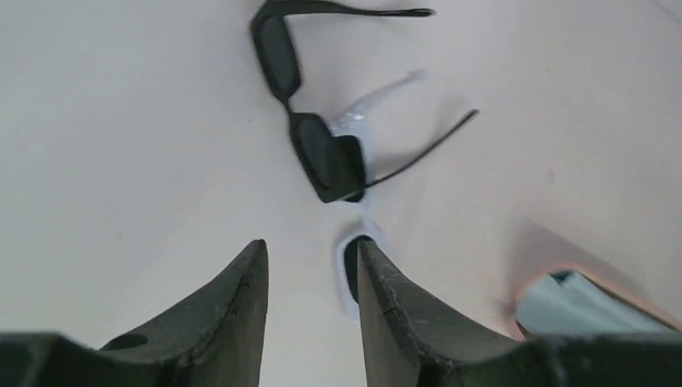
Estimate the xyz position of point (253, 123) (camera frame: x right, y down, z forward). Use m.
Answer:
(-0.062, -0.049, 0.329)

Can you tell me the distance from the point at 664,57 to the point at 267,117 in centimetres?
47.9

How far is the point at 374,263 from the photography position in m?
0.121

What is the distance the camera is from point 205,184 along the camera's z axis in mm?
308

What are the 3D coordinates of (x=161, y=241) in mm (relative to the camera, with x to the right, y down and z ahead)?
(-113, 30, 291)

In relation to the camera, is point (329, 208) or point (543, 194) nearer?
point (329, 208)

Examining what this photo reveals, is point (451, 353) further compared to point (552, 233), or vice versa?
point (552, 233)

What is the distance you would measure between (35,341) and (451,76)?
0.412 metres

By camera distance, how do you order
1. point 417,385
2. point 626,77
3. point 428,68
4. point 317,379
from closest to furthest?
point 417,385 → point 317,379 → point 428,68 → point 626,77

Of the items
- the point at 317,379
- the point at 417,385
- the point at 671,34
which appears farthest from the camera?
the point at 671,34

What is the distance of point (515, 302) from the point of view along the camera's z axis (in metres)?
0.396

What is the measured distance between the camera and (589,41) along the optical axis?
497 millimetres

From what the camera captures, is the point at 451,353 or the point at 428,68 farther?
the point at 428,68

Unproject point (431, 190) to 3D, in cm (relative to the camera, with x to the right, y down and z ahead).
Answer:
(7.3, -0.3, 38.2)

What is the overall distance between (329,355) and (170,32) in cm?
24.7

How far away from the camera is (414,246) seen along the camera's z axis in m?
0.366

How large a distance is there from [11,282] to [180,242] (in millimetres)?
95

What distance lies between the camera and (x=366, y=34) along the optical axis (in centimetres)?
38.2

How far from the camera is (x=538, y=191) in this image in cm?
42.9

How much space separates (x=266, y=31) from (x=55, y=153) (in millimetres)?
158

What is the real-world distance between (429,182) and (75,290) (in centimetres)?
26.3

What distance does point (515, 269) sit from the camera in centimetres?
40.3

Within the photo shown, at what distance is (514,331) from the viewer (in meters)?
0.391
